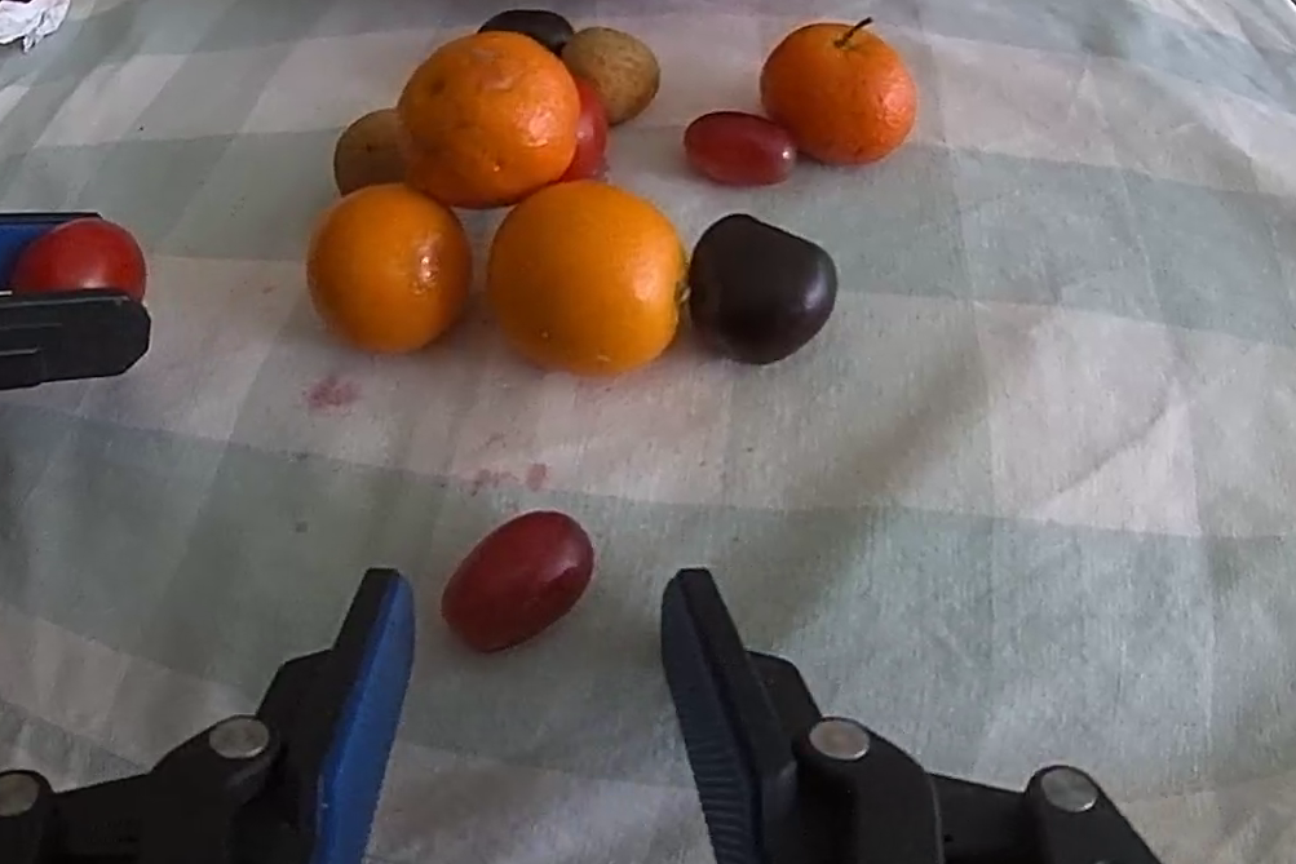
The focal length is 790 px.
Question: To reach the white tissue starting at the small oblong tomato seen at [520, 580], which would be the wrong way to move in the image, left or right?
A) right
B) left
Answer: A

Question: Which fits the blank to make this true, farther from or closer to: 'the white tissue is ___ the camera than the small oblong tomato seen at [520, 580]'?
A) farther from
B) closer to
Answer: A

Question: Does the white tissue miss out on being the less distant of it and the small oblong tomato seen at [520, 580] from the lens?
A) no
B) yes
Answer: B

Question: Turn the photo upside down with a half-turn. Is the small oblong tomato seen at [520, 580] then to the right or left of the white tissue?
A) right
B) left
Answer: B

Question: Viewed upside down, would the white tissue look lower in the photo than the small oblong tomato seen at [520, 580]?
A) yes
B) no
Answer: A

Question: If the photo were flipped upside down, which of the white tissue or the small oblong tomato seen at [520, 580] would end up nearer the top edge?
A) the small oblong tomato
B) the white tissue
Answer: A

